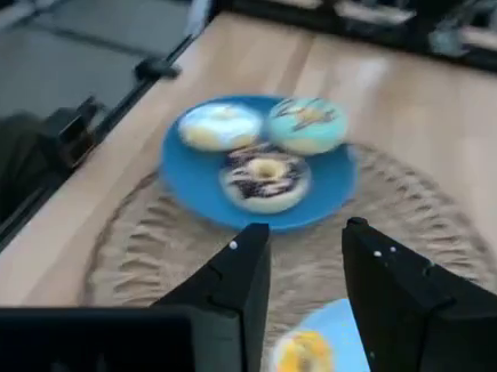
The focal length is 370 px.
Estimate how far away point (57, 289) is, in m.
0.291
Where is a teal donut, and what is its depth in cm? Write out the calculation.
Pixel: (307, 121)
Edge pixels: (267, 126), (346, 126)
Apparent size = 346 - 267 = 79 px
Physical size ≈ 8.0 cm
Depth = focal length * physical size / apparent size = 370 * 8.0 / 79 = 37.5 cm
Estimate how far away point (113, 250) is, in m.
0.314
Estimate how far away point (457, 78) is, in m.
0.611
